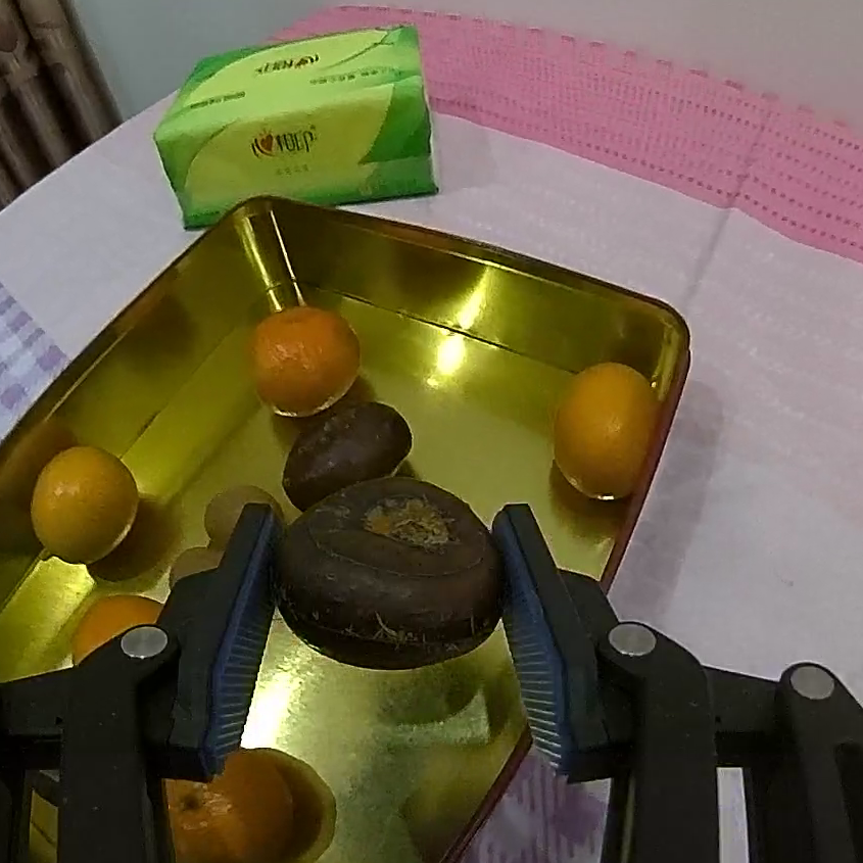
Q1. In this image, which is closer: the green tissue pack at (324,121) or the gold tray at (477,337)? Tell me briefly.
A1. Looks like the gold tray.

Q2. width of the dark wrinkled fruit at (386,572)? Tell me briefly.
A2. 3.7 cm wide.

